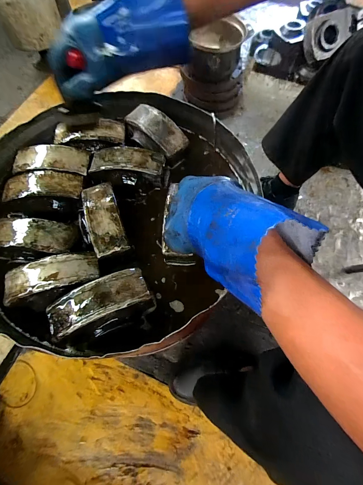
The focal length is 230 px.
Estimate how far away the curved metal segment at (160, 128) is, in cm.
52.1
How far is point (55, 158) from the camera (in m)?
0.486
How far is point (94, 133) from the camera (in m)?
0.506
